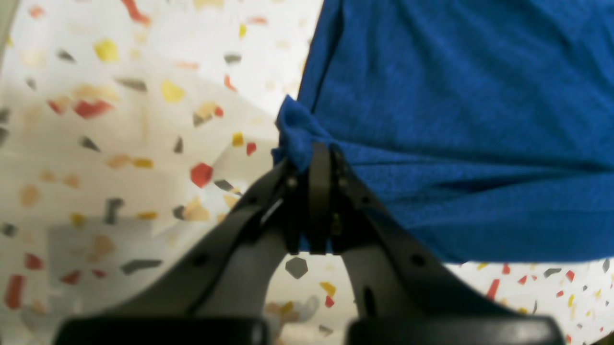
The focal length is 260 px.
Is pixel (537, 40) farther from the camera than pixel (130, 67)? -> Yes
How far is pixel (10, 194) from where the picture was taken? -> Approximately 126mm
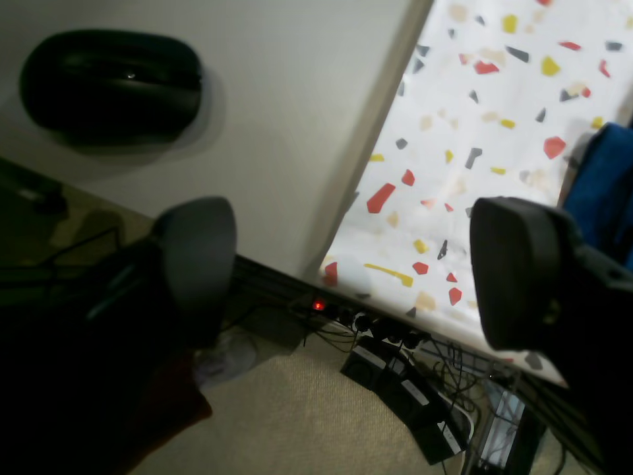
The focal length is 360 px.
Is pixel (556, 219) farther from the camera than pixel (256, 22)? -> No
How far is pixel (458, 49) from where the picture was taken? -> Approximately 211mm
